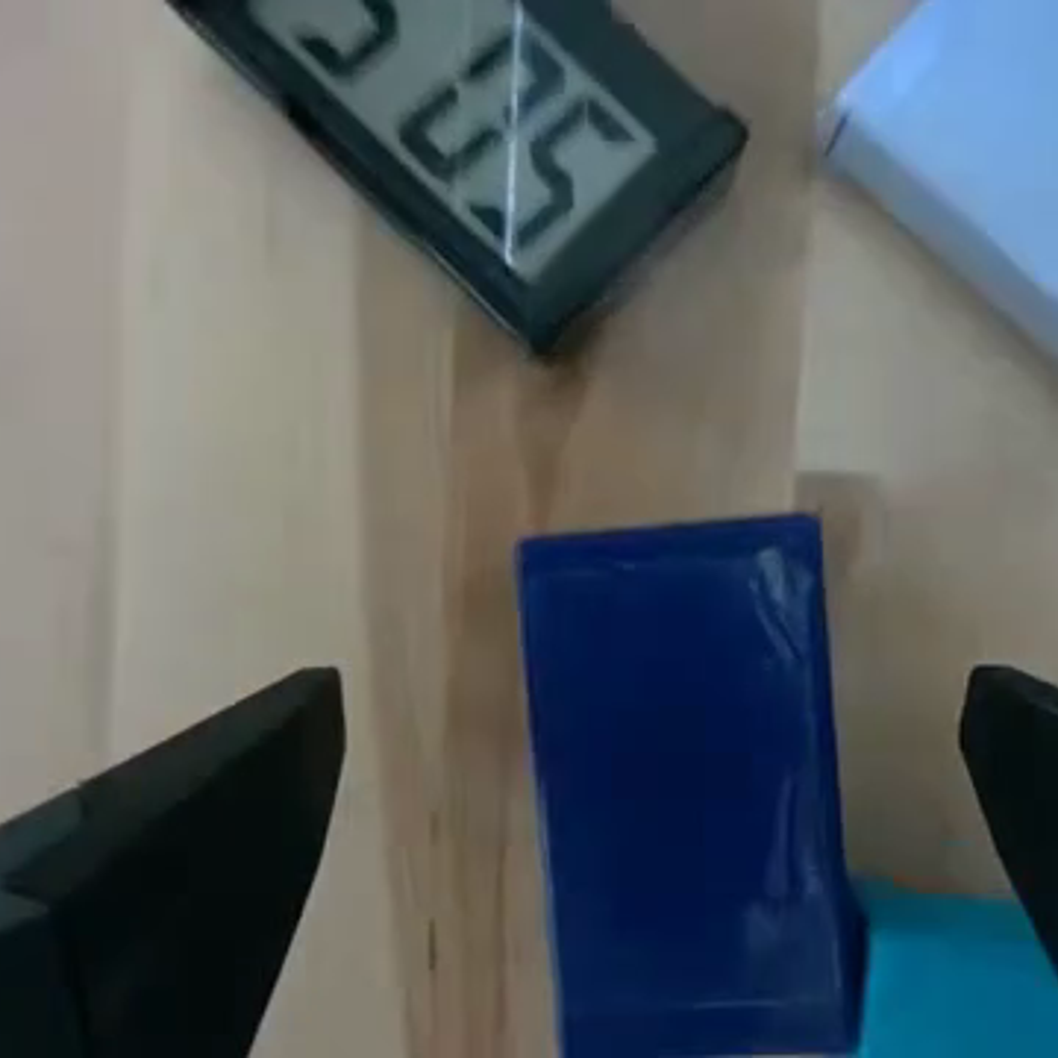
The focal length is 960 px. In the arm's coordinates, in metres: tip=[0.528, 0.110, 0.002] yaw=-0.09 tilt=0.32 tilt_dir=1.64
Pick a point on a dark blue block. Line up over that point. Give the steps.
Dark blue block: pixel (677, 662)
Spot straight below the gripper: (660, 703)
Error right in the image ≈ 0.001 m
Error up in the image ≈ 0.006 m
Image right, in the arm's axes = (cos(yaw), sin(yaw)) = (cos(-0.09), sin(-0.09)) = (0.996, -0.090)
Image up, in the arm's axes = (-sin(yaw), cos(yaw)) = (0.090, 0.996)
Move = error right × image right + error up × image up = 0.001 × (0.996, -0.090) + 0.006 × (0.090, 0.996) = (0.002, 0.006) m
Goal = tip + move = (0.528, 0.110) + (0.002, 0.006) = (0.530, 0.116) m
Distance to move = √(0.002² + 0.006²) = 0.006 m
Lined up to begin with (within 0.02 m)? 0.006 < 0.02, so yes
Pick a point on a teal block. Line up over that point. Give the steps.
Teal block: pixel (965, 1000)
Spot straight below the gripper: (660, 703)
Error right in the image ≈ 0.034 m
Error up in the image ≈ -0.033 m
Image right, in the arm's axes = (cos(yaw), sin(yaw)) = (cos(-0.09), sin(-0.09)) = (0.996, -0.090)
Image up, in the arm's axes = (-sin(yaw), cos(yaw)) = (0.090, 0.996)
Move = error right × image right + error up × image up = 0.034 × (0.996, -0.090) + (-0.033) × (0.090, 0.996) = (0.031, -0.036) m
Goal = tip + move = (0.528, 0.110) + (0.031, -0.036) = (0.559, 0.074) m
Distance to move = √(0.031² + (-0.036)²) = 0.048 m
Lined up to begin with (within 0.02 m)? 0.048 ≥ 0.02, so no
